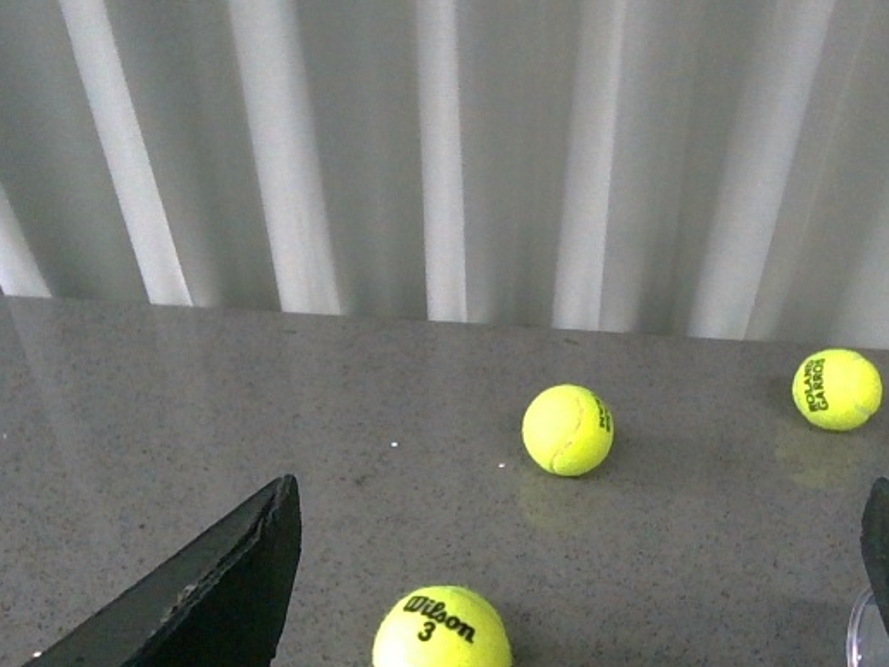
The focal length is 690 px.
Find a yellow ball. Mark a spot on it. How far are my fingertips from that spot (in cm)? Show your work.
Where the fingertips would meet: at (572, 506), depth ≈ 10.2 cm
Yellow ball: at (441, 657), depth ≈ 32.4 cm
Ahead = object depth − fingertip depth = 32.4 − 10.2 = 22.2 cm
Right of the fingertips ≈ -4.2 cm
Down from the fingertips ≈ 11.8 cm
Distance = √(ahead² + right² + down²) = √(22.2² + (-4.2)² + 11.8²) = 25.5 cm
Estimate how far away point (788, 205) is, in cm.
63.9
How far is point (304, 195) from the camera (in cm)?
65.7
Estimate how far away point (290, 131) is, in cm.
62.2
